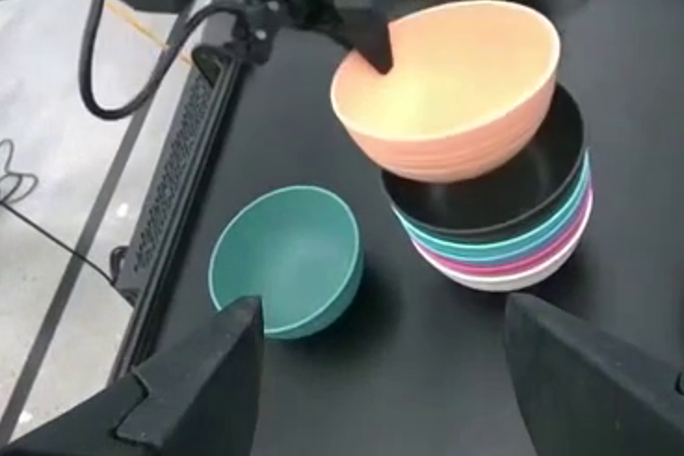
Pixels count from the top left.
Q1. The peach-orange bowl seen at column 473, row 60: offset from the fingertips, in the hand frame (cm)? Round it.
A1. right 9 cm, up 2 cm and forward 35 cm

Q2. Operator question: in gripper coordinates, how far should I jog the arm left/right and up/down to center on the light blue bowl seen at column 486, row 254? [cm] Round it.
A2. right 10 cm and down 11 cm

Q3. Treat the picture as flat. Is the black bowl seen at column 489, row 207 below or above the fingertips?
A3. above

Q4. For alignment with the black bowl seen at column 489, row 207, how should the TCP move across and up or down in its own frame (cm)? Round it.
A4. right 9 cm and down 7 cm

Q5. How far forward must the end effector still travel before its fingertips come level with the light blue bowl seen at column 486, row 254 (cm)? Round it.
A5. 29 cm

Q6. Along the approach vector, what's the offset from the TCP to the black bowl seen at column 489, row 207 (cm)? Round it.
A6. 29 cm

